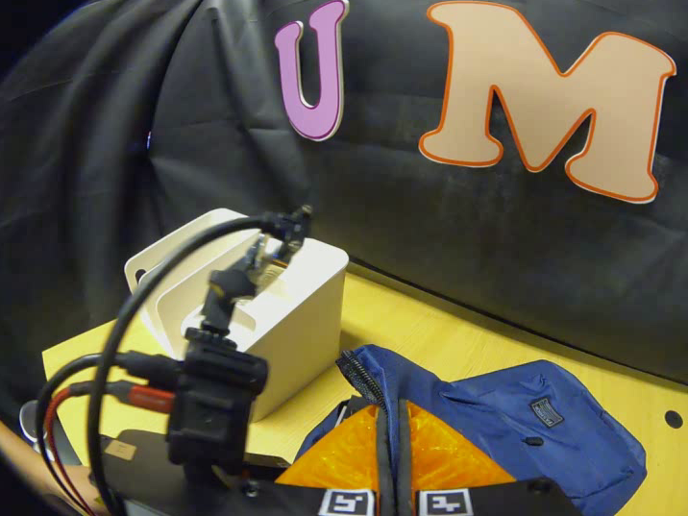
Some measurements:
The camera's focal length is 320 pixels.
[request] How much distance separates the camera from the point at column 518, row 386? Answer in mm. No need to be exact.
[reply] 343
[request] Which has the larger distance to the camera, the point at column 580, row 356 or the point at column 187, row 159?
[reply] point at column 187, row 159
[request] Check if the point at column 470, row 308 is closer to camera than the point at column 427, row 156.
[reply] No
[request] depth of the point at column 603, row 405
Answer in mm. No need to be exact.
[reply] 329
